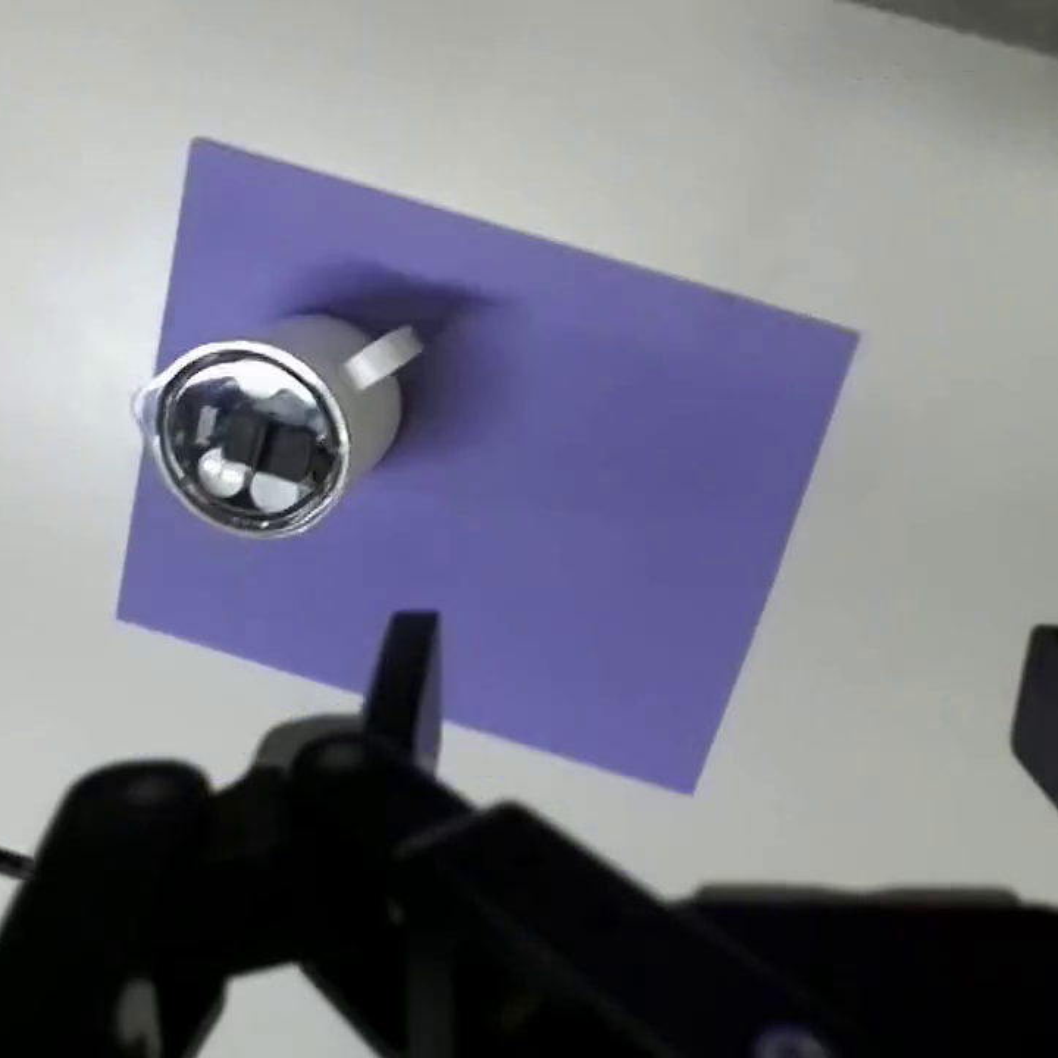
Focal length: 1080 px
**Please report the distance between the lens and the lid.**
45.4 centimeters

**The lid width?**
8.6 centimeters

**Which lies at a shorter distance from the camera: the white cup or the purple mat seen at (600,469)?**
The white cup

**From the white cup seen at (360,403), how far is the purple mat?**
13.3 centimeters

